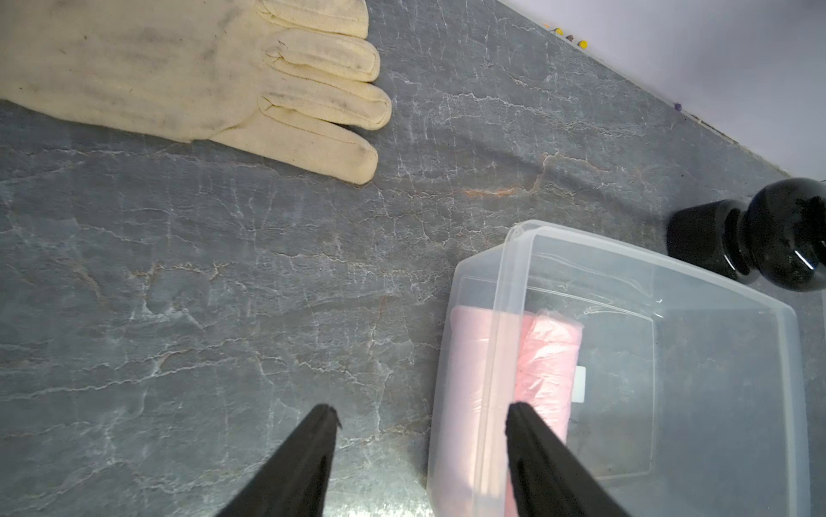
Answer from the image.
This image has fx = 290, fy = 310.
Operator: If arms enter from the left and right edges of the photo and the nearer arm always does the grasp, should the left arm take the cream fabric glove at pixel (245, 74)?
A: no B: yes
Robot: B: yes
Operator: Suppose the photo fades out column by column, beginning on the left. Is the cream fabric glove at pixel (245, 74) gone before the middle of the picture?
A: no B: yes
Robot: B: yes
